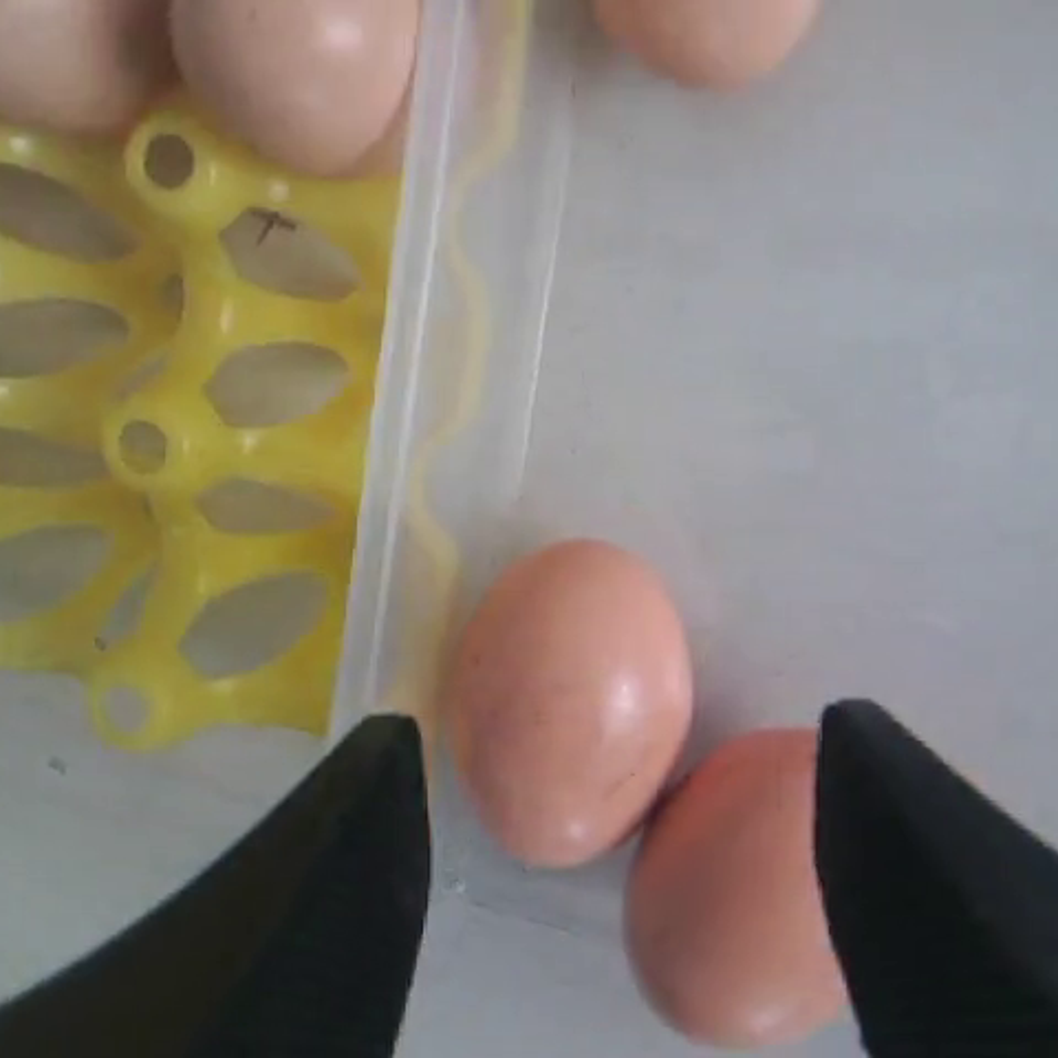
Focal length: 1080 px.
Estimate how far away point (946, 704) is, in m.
0.21
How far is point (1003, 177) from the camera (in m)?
0.20
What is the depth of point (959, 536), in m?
0.20
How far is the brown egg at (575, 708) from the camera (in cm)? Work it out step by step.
True span ≈ 4.9 cm
Edge pixels: (507, 571), (634, 825)
Span in pixels = sqrt((634 - 507)^2 + (825 - 571)^2) = 284 px
Depth = focal length * true span / span in pixels = 1080 * 4.9 / 284 = 18.6 cm
